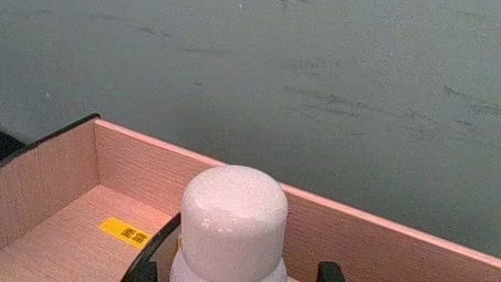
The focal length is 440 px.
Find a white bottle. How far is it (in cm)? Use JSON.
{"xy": [228, 271], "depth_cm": 13.8}
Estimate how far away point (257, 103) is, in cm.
32.4
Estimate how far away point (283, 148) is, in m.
0.33
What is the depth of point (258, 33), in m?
0.30
